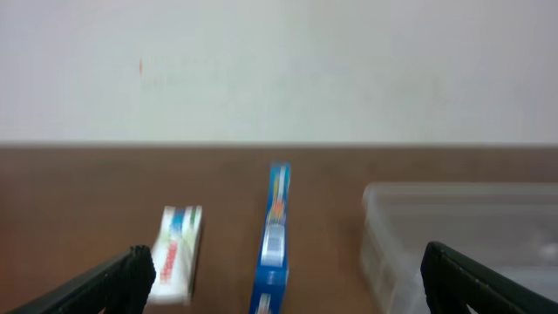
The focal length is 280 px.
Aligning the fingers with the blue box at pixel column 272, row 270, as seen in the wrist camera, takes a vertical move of 10.4 centimeters down.
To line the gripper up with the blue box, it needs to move 0.6 centimeters to the left.
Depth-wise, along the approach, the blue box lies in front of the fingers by 8.8 centimeters.
